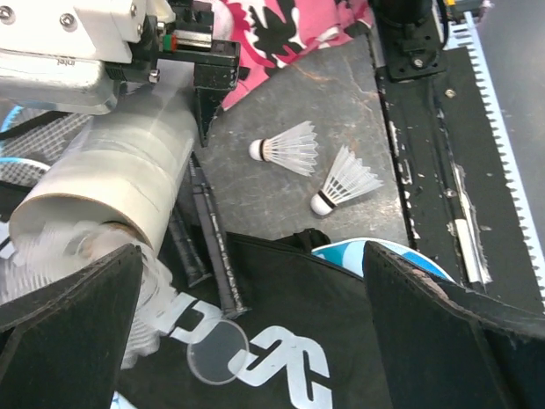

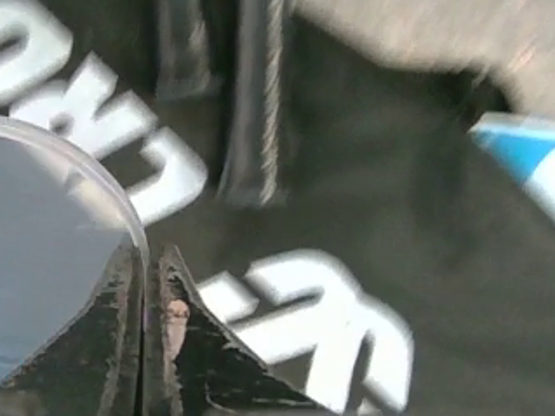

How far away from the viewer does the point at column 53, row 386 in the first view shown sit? About 8.1 cm.
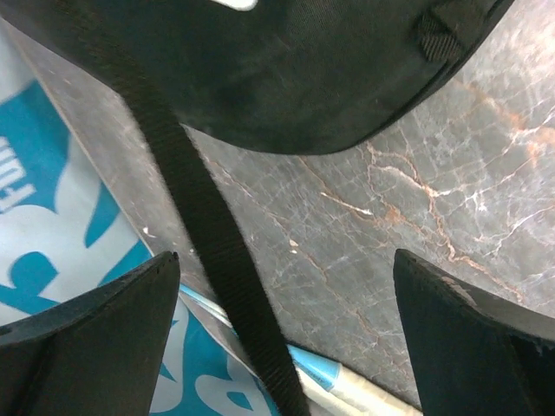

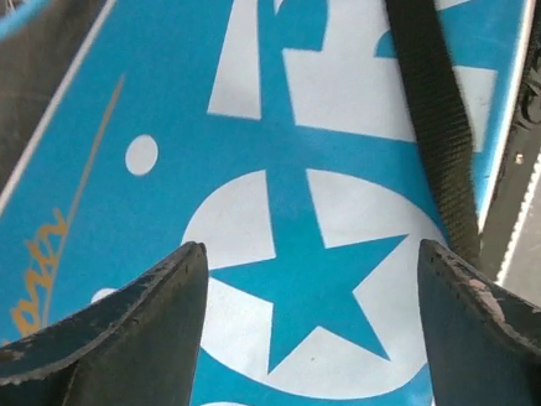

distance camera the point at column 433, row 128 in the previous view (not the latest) About 18.5 cm.
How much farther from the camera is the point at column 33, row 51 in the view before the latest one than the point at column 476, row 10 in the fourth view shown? 7.6 cm.
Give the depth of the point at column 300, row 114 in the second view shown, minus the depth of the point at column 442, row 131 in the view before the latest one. 15.6 cm.
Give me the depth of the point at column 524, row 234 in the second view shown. About 33.4 cm.
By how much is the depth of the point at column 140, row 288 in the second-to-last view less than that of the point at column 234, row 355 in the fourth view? 10.8 cm.
